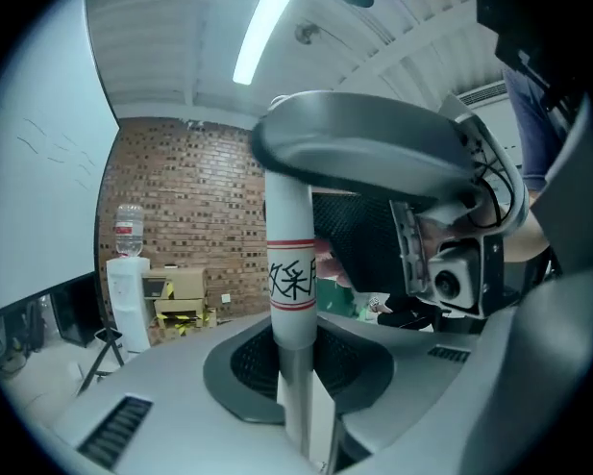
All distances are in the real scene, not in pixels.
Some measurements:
| d(point 354,304, point 262,235) | 1.39 metres |
| camera depth of point 354,304 | 1.63 metres |
| direct distance point 361,308–point 172,159 | 2.90 metres |
| point-to-point distance point 362,308–point 230,154 | 2.58 metres |
| depth at point 259,287 | 1.67 metres |
| point 262,235 depth from viewpoint | 1.70 metres |
